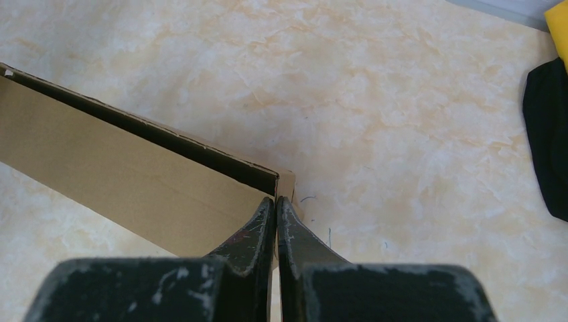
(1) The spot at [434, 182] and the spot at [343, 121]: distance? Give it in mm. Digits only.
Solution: 134
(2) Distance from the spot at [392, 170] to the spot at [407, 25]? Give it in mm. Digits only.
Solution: 211
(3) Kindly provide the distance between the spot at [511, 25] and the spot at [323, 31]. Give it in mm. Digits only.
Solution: 253
